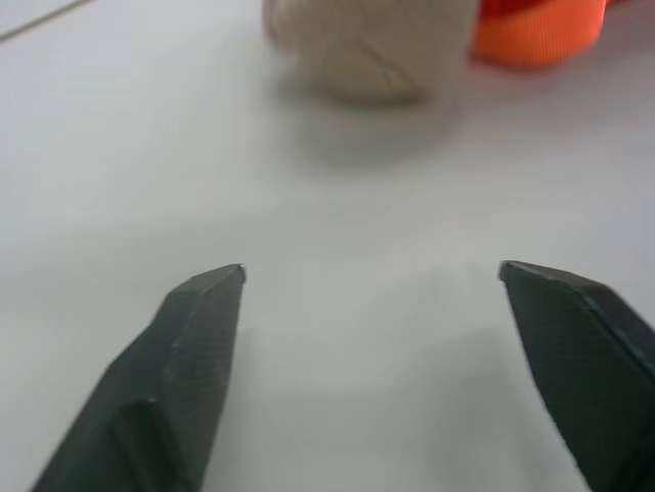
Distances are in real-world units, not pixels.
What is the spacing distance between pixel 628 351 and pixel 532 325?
2.7cm

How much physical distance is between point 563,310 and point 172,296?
0.241ft

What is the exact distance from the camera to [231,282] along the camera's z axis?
0.306ft

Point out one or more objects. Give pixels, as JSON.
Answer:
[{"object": "plush", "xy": [362, 51]}]

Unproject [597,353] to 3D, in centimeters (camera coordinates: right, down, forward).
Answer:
(4.5, 1.8, 6.6)

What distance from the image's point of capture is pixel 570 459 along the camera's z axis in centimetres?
7.9

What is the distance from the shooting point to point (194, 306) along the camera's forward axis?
0.234ft

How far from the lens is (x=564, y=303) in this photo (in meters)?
0.076

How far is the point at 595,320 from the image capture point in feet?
0.220

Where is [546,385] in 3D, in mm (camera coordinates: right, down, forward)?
(45, 28, 82)

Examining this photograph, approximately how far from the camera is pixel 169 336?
0.065 m

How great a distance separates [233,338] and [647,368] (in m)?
0.076

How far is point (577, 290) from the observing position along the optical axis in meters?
0.072

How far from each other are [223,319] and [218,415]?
0.019m

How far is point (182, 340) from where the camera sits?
6.5cm
